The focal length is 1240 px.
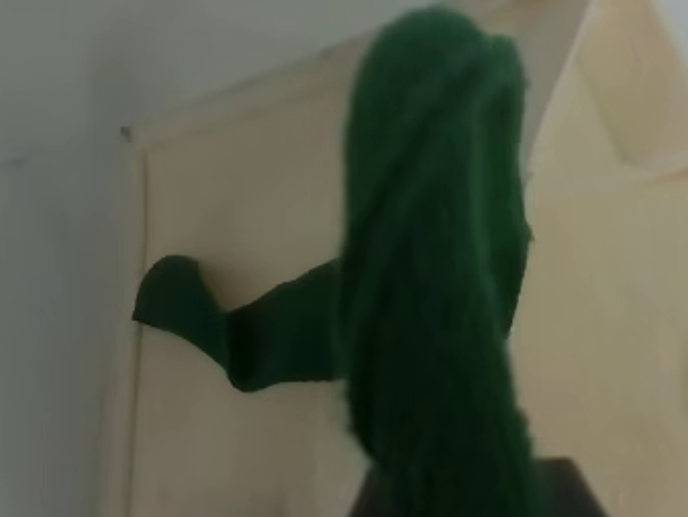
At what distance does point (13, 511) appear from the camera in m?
0.463

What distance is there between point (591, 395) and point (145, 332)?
16.9cm

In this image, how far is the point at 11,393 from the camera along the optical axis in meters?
0.474

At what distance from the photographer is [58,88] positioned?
504 millimetres

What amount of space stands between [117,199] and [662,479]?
9.29 inches

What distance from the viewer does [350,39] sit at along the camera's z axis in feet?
1.682

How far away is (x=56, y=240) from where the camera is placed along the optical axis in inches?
19.24

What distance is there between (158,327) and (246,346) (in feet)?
0.156

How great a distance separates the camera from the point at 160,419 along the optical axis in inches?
18.24

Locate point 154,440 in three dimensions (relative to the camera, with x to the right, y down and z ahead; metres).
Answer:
(-0.069, 0.067, 0.463)

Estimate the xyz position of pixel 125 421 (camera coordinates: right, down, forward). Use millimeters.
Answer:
(-81, 61, 472)

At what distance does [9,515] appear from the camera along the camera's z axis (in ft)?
1.517

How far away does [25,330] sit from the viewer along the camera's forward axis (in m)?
0.480

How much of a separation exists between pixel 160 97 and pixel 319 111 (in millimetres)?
83

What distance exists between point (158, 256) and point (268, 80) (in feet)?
0.260

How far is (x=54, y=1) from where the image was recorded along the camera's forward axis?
0.513m

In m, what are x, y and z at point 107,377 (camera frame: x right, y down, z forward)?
(-0.089, 0.044, 0.476)

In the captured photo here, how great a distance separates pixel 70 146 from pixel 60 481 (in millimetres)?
130
